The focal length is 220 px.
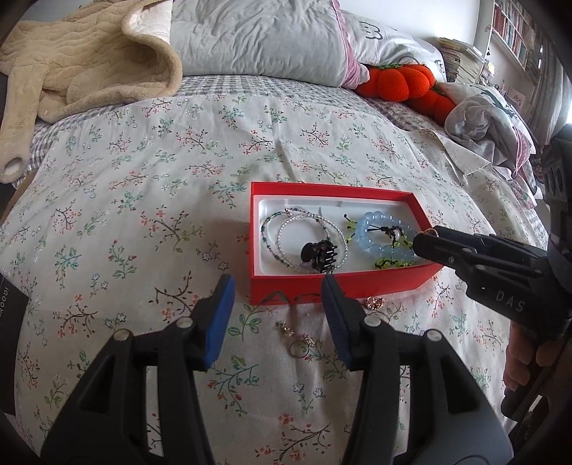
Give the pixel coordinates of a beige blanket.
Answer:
[81, 60]

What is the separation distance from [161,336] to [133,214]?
0.20 metres

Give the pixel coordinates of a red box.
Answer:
(340, 192)

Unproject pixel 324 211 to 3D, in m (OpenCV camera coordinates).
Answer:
(0.045, -0.013, 0.202)

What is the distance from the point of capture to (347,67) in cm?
52.5

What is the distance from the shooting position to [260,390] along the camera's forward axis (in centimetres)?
13.1

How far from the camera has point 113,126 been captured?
316 millimetres

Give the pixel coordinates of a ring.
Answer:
(298, 340)

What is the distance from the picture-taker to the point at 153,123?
32.9cm

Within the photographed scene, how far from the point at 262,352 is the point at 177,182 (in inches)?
8.60

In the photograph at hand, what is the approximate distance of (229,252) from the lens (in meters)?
0.20

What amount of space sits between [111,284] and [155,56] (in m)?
0.57

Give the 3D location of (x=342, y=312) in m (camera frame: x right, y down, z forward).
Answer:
(0.028, 0.036, 0.084)

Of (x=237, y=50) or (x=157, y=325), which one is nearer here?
(x=157, y=325)

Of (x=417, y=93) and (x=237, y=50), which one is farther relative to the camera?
(x=417, y=93)

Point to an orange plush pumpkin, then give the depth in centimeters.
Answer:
(396, 80), 56.0 centimeters

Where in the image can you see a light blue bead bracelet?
(379, 236)

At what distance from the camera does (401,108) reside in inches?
23.76

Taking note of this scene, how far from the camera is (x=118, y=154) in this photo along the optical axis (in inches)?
12.06

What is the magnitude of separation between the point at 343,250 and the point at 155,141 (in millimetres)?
357

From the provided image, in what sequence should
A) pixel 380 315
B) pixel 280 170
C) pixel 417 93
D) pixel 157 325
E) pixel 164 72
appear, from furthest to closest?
1. pixel 417 93
2. pixel 164 72
3. pixel 280 170
4. pixel 380 315
5. pixel 157 325

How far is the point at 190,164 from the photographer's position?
0.990 ft
